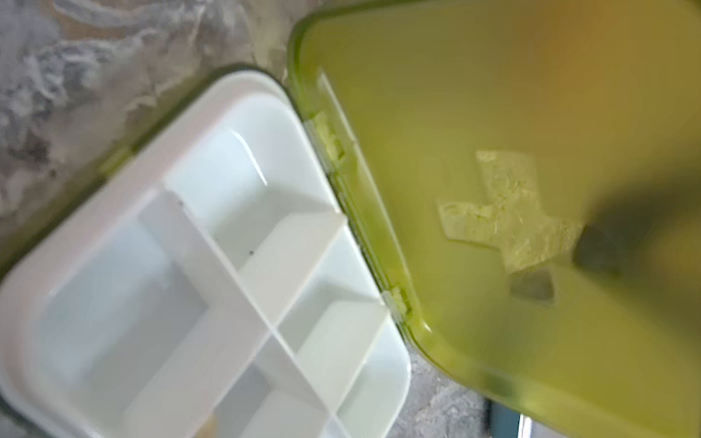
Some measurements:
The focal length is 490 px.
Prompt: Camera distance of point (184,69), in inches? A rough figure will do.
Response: The depth is 4 in.

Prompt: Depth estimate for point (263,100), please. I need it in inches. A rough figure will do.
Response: 4 in or so.

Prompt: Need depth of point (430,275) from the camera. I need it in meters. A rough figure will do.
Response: 0.13 m from the camera.

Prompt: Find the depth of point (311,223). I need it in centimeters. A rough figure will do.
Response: I'd estimate 10 cm.

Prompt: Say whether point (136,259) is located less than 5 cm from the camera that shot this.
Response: nope

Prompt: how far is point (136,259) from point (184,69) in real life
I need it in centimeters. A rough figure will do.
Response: About 3 cm, straight-line.

